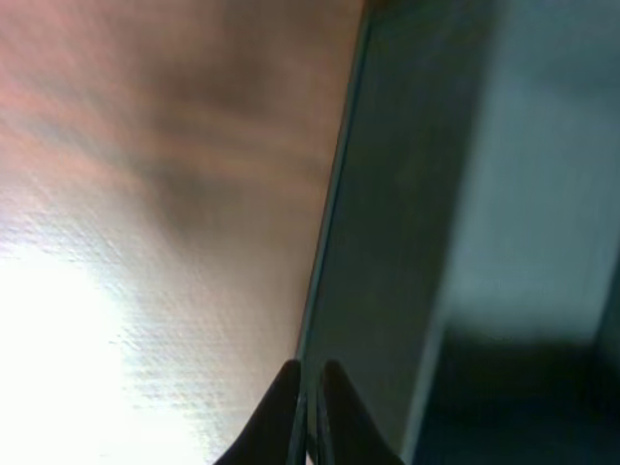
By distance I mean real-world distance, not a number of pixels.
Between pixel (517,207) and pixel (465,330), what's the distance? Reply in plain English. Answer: They're about 7.0cm apart.
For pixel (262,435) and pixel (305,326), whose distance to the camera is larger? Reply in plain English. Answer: Pixel (305,326) lies farther out.
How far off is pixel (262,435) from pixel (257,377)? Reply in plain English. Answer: Approximately 13.6cm.
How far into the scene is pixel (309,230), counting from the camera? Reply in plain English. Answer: 18.8cm, roughly.
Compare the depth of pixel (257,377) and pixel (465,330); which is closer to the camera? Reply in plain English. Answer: Pixel (257,377) is closer to the camera.
